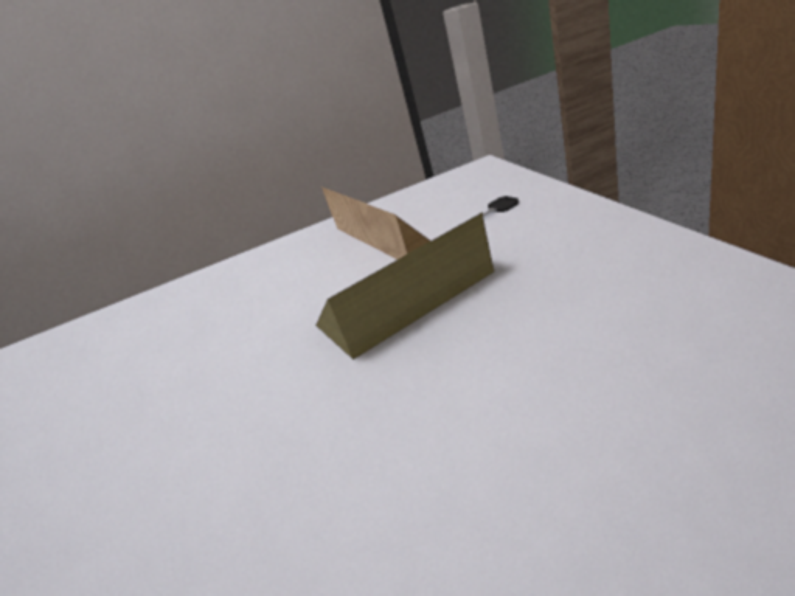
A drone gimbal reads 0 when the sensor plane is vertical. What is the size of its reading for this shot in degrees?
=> 30
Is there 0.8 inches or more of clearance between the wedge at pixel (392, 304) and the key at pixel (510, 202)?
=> Yes
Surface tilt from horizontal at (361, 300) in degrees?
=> 90
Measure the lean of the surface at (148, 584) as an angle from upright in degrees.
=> 90
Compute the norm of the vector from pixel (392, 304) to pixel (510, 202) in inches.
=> 7.0
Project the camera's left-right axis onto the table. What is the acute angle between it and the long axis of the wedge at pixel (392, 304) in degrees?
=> 33
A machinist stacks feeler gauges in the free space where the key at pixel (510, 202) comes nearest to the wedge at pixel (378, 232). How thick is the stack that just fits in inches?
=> 1.3
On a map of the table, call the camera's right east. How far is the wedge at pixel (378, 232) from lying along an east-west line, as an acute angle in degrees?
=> 58
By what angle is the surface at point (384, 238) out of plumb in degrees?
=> 0
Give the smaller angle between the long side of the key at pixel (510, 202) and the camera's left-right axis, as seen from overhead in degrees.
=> 35
